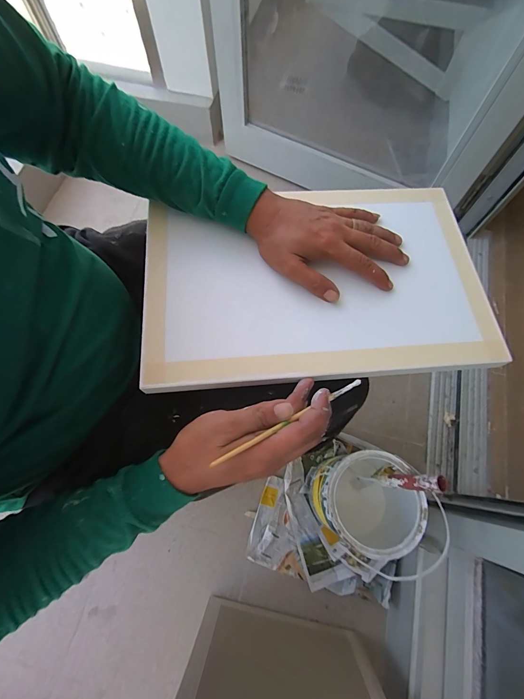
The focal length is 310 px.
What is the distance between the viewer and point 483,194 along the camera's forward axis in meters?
0.822

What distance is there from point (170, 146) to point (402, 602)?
2.745ft

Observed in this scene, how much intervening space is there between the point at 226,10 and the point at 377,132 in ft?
2.147

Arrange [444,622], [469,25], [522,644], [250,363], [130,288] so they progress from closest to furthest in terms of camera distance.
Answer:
[250,363], [130,288], [444,622], [522,644], [469,25]

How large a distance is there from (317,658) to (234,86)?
132.5 centimetres

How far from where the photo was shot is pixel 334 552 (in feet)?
2.147

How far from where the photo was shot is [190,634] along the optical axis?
60.9 centimetres

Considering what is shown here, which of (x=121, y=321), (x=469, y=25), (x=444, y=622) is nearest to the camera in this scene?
(x=121, y=321)

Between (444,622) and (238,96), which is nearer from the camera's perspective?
(444,622)

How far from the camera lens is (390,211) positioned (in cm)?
42.6

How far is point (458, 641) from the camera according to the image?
0.476m

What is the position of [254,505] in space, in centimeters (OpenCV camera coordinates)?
(-1.6, 35.1, 69.5)

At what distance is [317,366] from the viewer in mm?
333

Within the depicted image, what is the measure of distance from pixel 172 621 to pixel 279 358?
25.13 inches

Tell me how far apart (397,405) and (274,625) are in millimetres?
543

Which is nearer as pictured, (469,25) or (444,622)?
(444,622)

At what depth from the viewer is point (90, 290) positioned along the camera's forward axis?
326 millimetres

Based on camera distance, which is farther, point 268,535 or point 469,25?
point 469,25

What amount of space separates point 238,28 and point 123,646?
1385 millimetres

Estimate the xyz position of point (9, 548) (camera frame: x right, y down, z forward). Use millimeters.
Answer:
(-221, 175, 271)

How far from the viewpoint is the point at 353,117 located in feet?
3.934

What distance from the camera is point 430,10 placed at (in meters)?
0.849

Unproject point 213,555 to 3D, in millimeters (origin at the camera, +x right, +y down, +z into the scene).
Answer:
(-103, 442, 663)
